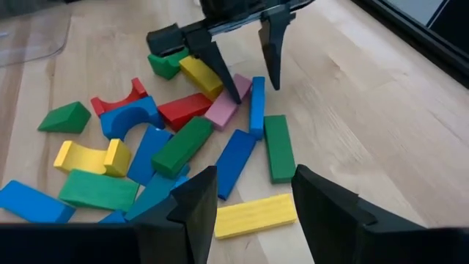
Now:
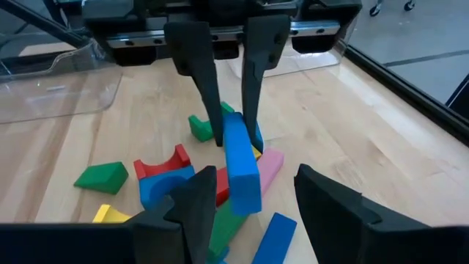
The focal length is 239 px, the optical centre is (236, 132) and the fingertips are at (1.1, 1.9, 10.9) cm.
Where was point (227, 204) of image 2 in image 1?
[185, 128]
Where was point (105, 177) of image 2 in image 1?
[66, 117]
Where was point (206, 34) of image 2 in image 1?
out of view
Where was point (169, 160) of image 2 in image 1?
[129, 95]
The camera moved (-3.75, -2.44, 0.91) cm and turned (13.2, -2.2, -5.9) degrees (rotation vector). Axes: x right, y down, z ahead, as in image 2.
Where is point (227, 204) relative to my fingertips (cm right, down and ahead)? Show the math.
Match in image 1: (185, 128)
Lens distortion: small
Without the rotation = (185, 128) rotated by (-13.2, 2.2, 5.9) degrees = (191, 179)
Parallax in x = 191 − 227 = -36 px
Pixels from centre = 191 − 236 = -45 px
Depth = (focal length × move right − pixels from centre × move ahead) / parallax = (239 × (-3.75) − (-45) × 0.91) / (-36) = (-896.25 − (-40.95)) / (-36) = -855.3 / (-36) = 23.8 cm
Right of the camera = (x − centre x) × depth / focal length = (227 − 236) × 23.8 / 239 = -0.9 cm
Down from the camera = (y − centre y) × depth / focal length = (204 − 132) × 23.8 / 239 = 7.2 cm
Offset = (right, down, depth) − fingertips = (-0.9, 7.2, 23.8) − (1.1, 1.9, 10.9) = (-2.0, 5.3, 12.9) cm
Would closing now pinch that exact spot? no
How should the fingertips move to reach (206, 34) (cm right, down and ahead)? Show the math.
Match in image 1: out of view, so can't triangulate
Depth by eye ≈ 14.7 cm
Right of the camera = (x − centre x) × depth / focal length = (206 − 236) × 14.7 / 239 = -1.8 cm
Down from the camera = (y − centre y) × depth / focal length = (34 − 132) × 14.7 / 239 = -6.0 cm
Offset = (right, down, depth) − fingertips = (-1.8, -6.0, 14.7) − (1.1, 1.9, 10.9) = (-2.9, -7.9, 3.8) cm
Would closing now pinch that exact spot? no
